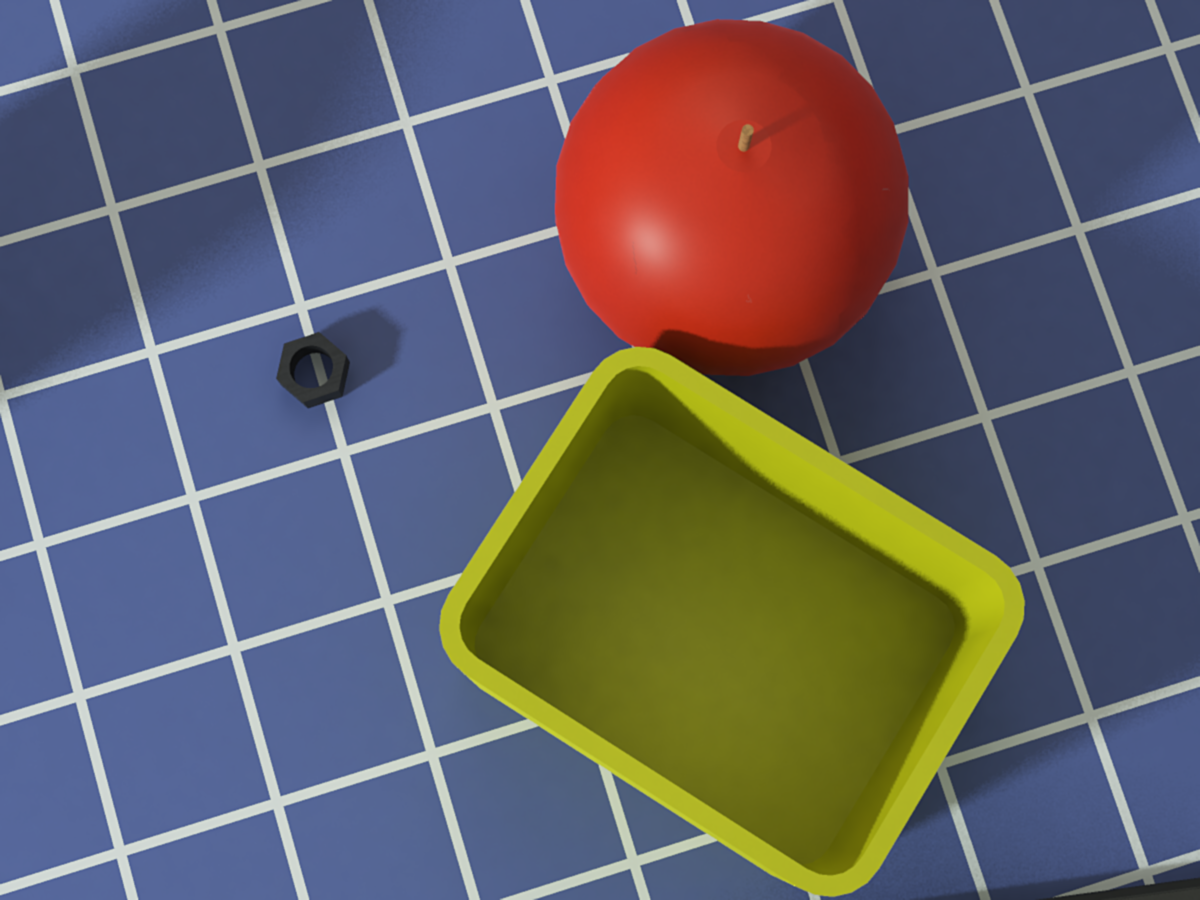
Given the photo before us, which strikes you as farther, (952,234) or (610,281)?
(952,234)

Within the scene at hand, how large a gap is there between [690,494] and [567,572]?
3.7cm

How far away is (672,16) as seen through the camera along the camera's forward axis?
1.648 feet

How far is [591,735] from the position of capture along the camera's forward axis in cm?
41.0

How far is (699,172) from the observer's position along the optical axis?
0.415 meters

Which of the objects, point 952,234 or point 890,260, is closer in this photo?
point 890,260

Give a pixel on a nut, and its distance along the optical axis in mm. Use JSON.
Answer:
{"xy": [302, 350], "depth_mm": 480}

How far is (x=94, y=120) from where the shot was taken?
1.628ft

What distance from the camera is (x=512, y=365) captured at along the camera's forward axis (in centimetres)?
48.5

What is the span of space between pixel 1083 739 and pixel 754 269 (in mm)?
150

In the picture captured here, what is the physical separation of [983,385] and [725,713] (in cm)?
10.7

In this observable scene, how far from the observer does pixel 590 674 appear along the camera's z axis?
0.469 metres

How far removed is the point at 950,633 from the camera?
1.546ft

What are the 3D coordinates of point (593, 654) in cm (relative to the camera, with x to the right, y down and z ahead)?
(-0.2, 5.1, 47.0)

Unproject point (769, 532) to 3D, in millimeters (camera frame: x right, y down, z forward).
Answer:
(43, 21, 475)

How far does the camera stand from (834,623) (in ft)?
1.547

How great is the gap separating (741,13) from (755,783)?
201 mm

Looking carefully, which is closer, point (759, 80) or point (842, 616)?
point (759, 80)
